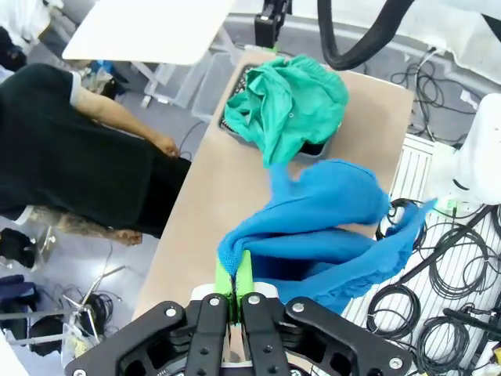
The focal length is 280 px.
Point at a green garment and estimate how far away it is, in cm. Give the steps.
Location: (291, 105)
Endpoints: (255, 68), (321, 142)
Span in pixels = √((321 − 255)² + (142 − 68)²) = 99 px
Real span ≈ 22.6 cm
Distance = focal length × real span / span in pixels = 280 × 22.6 / 99 = 63.9 cm
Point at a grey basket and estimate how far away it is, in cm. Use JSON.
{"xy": [310, 153], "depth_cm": 67.4}
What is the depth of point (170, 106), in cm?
215.7
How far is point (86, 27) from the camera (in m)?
1.385
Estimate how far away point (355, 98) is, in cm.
77.9
